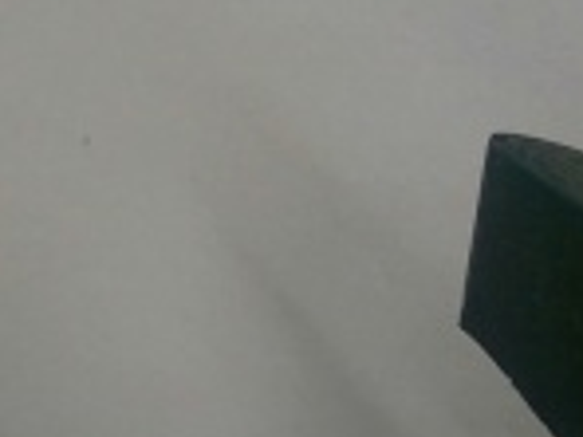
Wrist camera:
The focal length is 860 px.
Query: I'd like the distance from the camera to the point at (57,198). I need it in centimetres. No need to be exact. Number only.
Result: 19
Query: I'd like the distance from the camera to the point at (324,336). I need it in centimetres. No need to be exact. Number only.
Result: 17
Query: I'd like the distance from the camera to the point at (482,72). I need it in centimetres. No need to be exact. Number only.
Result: 19
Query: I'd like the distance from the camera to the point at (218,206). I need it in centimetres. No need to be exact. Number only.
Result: 18
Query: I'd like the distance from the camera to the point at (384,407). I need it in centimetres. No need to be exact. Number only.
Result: 16
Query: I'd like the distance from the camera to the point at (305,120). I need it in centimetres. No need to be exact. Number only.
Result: 19
